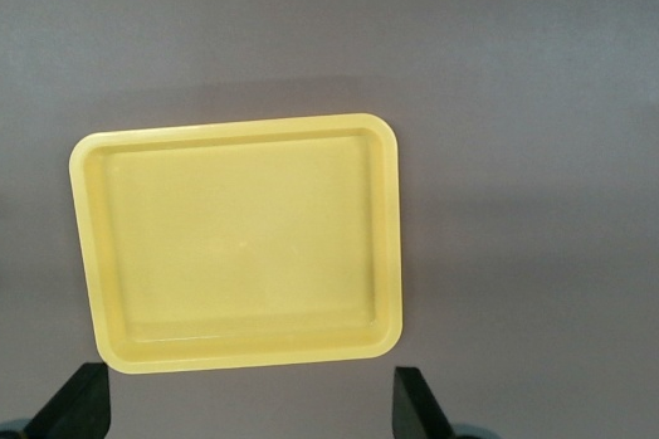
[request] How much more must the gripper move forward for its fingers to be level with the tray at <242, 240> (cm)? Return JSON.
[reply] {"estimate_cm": 36.8}
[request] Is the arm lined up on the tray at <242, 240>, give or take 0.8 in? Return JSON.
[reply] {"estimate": false}
